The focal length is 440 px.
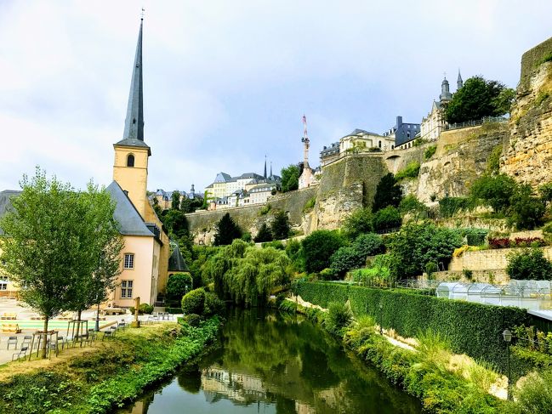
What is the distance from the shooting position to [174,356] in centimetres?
1814

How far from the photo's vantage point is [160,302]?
3574 cm

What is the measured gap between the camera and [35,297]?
13173 millimetres

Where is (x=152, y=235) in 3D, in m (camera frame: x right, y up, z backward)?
(-8.30, -1.95, -29.91)

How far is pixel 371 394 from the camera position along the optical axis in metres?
15.0

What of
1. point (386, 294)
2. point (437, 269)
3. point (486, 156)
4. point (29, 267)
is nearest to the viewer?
point (29, 267)

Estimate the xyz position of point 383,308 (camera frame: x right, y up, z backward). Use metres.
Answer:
(5.54, -5.23, -22.97)

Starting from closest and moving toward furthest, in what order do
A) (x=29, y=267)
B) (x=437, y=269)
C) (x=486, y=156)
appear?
(x=29, y=267)
(x=437, y=269)
(x=486, y=156)

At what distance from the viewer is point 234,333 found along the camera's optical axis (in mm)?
27122

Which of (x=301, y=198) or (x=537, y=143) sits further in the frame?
(x=301, y=198)

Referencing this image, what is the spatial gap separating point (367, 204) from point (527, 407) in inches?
1845

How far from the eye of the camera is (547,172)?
28.5m

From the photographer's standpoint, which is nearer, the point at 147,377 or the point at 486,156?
the point at 147,377

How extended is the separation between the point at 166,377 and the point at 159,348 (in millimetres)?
1865

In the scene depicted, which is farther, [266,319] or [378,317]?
[266,319]

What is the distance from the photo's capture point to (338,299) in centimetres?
3061

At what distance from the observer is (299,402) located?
47.6ft

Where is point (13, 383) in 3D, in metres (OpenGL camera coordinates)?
(-6.46, -4.35, -10.92)

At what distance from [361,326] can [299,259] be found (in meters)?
24.8

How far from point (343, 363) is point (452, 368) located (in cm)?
632

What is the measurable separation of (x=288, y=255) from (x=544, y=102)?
29707 millimetres

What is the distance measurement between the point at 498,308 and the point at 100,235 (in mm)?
13711

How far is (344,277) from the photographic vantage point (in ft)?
133
